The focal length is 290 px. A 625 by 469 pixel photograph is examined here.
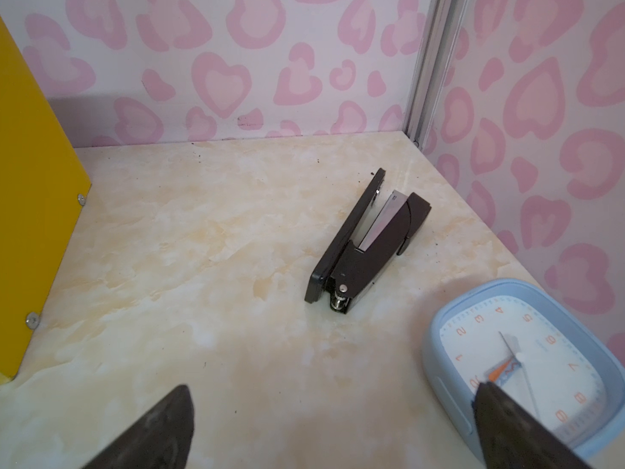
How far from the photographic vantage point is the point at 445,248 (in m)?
0.272

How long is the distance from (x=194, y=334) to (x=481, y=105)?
0.403 meters

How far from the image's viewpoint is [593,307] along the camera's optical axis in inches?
9.94

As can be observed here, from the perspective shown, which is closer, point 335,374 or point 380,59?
point 335,374

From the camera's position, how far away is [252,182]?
33.7cm

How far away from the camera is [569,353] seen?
0.155m

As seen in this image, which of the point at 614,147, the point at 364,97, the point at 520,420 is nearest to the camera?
the point at 520,420

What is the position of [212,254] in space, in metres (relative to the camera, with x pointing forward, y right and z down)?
(0.259, -0.087, 0.017)

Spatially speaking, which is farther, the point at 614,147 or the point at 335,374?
the point at 614,147

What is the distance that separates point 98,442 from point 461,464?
200mm

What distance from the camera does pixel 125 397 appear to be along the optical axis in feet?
0.586

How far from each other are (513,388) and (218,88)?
0.432m

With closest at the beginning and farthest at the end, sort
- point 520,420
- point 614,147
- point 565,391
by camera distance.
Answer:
point 520,420, point 565,391, point 614,147

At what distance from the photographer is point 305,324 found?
8.41 inches

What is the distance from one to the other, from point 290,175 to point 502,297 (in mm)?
251

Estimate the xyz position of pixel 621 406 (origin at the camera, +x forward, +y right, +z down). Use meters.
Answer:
(0.133, 0.157, 0.081)

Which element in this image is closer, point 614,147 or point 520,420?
point 520,420

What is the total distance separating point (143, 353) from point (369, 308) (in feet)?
0.522

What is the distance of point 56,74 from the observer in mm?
356

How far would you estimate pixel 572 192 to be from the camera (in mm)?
260

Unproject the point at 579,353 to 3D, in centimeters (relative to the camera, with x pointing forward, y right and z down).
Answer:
(15.5, 15.5, 6.5)

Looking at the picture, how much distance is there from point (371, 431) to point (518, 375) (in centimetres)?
8.9

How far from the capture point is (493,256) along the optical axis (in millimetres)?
266
